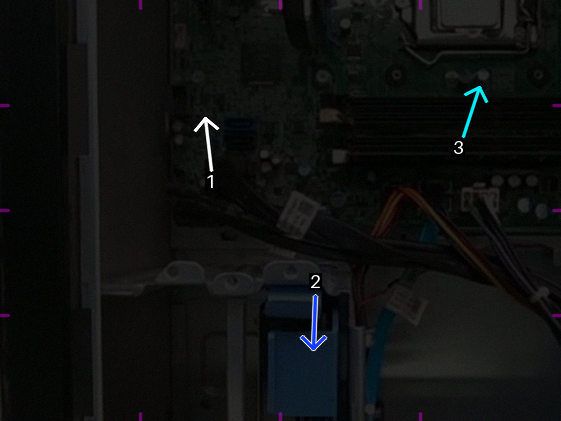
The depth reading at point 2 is 0.18 metres.
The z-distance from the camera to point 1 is 0.33 metres.
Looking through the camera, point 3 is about 0.32 metres away.
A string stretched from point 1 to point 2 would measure 0.18 metres.
